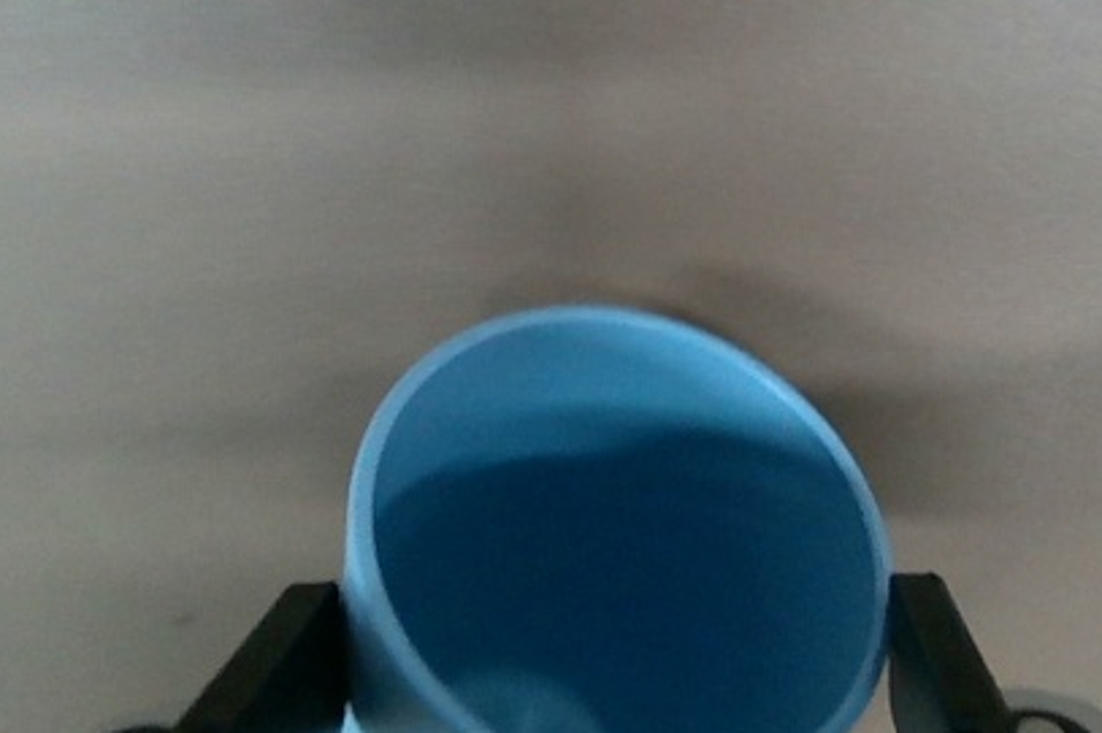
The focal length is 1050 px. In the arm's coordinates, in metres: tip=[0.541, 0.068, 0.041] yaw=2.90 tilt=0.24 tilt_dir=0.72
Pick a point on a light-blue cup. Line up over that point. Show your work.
Light-blue cup: at (615, 572)
Where the gripper would land: (617, 607)
Gap right in the image ~ -0.006 m
Gap up in the image ~ -0.016 m, ignoring height (the point only appears above the landing spot because of the viewpoint)
Image right, in the arm's axes = (cos(yaw), sin(yaw)) = (cos(2.90), sin(2.90)) = (-0.971, 0.239)
Image up, in the arm's axes = (-sin(yaw), cos(yaw)) = (-0.239, -0.971)
Move = gap right * image right + gap up * image up = -0.006 * (-0.971, 0.239) + (-0.016) * (-0.239, -0.971) = (0.010, 0.014) m
Goal = tip + move = (0.541, 0.068) + (0.010, 0.014) = (0.551, 0.082) m
Length of the move = sqrt(0.010**2 + 0.014**2) = 0.017 m
Lined up before moving (within 0.02 m)? 0.017 < 0.02, so yes
